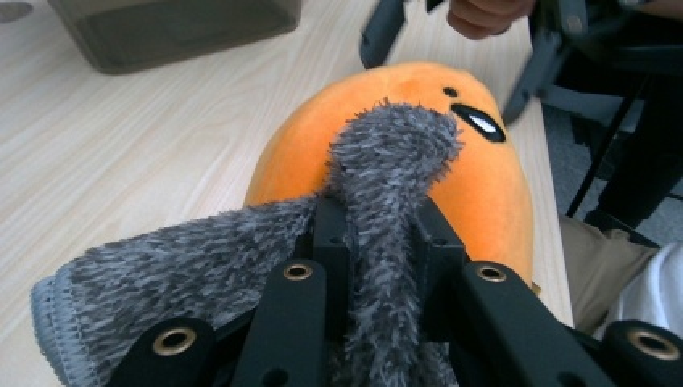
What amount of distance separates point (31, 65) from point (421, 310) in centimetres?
37.2

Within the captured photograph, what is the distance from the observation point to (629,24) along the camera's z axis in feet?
0.96

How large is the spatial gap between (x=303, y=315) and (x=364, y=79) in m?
0.10

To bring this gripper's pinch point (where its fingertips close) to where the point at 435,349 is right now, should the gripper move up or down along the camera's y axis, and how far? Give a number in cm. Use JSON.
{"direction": "down", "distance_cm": 2.7}

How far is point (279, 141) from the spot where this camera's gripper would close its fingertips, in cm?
4.3

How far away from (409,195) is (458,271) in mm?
25

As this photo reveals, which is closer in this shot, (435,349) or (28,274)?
(435,349)

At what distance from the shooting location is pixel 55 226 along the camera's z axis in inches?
7.80

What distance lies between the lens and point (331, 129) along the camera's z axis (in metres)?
0.12

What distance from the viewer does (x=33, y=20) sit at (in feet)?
1.09

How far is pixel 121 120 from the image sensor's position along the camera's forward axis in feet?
0.84

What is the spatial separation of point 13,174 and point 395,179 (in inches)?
9.99

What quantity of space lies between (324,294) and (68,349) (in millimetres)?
57

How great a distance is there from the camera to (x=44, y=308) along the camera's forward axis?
0.247ft

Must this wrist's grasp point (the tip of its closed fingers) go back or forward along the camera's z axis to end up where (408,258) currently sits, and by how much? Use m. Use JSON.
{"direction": "back", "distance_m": 0.032}

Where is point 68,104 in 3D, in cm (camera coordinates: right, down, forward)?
(-20.7, -6.8, 26.3)

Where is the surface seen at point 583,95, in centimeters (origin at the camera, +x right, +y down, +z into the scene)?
(91.1, -36.8, 130.4)

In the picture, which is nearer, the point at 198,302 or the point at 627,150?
the point at 198,302

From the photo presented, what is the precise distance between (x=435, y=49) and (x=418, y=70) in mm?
233

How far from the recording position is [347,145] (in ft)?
0.33

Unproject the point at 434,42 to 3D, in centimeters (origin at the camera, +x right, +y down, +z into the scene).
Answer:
(9.6, -15.6, 36.0)

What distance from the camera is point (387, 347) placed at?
70mm

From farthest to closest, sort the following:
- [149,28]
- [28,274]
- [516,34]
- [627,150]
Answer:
1. [627,150]
2. [516,34]
3. [149,28]
4. [28,274]

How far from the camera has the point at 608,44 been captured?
0.934ft

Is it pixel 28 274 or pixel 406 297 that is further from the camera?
pixel 28 274

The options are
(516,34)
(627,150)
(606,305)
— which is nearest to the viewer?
(606,305)

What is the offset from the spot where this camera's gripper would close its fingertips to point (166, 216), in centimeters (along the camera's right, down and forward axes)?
(-11.4, 0.6, 9.4)
